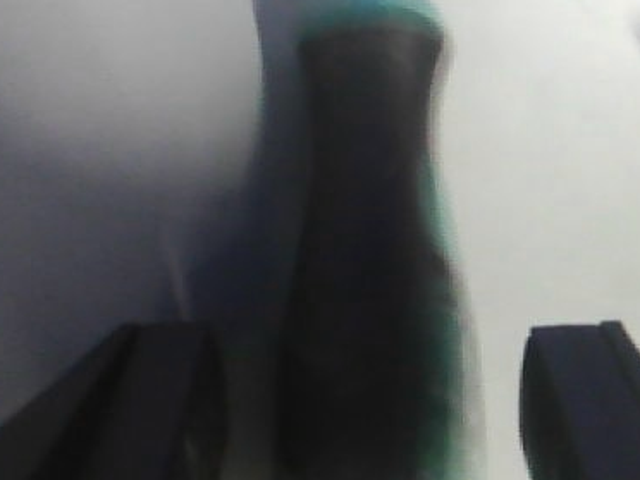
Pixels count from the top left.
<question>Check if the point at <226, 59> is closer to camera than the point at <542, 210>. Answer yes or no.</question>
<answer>Yes</answer>
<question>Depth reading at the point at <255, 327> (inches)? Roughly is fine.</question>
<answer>6</answer>
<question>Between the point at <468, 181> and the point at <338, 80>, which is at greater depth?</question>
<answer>point at <468, 181></answer>
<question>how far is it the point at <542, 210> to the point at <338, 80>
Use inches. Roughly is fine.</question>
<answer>2</answer>
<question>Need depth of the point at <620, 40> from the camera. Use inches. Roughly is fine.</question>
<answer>7</answer>
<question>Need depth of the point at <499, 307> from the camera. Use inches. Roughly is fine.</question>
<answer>7</answer>
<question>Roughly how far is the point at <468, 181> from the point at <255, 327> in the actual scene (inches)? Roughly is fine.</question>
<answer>2</answer>
